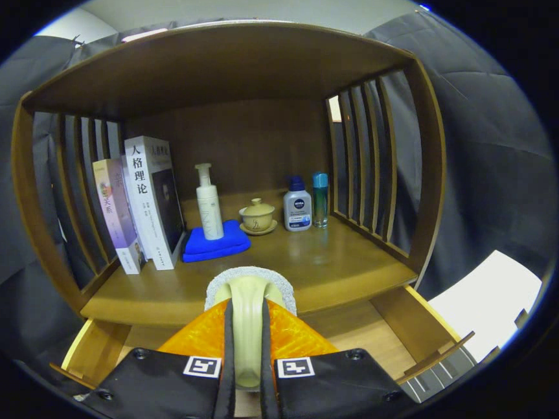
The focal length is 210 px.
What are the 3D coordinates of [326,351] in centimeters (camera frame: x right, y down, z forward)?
(2.4, 7.3, 7.4)

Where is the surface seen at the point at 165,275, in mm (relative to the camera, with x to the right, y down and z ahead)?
(-197, 133, 316)

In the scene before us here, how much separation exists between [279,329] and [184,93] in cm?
45.6

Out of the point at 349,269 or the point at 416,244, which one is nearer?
the point at 416,244

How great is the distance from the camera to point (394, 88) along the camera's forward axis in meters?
0.855

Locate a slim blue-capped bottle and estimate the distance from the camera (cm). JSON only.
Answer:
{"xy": [319, 199], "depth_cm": 49.2}

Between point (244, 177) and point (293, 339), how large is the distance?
1.566ft

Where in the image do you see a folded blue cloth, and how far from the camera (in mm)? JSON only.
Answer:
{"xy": [216, 243], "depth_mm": 389}

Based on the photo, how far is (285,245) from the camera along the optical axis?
426mm

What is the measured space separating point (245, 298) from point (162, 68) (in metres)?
0.336

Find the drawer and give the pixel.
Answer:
[416, 326]

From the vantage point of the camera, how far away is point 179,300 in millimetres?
255

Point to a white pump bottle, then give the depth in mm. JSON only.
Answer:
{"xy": [208, 203], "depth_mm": 415}

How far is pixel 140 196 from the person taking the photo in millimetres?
290

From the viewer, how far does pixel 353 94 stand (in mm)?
360

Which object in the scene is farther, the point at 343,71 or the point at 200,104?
the point at 200,104

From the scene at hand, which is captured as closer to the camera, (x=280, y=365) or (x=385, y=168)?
(x=280, y=365)

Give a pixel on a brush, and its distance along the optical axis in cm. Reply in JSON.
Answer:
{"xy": [249, 299], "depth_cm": 12.5}

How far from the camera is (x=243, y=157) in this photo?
1.669 feet

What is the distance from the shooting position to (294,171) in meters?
0.549

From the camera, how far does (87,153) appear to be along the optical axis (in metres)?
0.265

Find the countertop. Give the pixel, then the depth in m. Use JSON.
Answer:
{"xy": [352, 268], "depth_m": 0.324}

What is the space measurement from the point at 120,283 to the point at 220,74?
45.4 centimetres
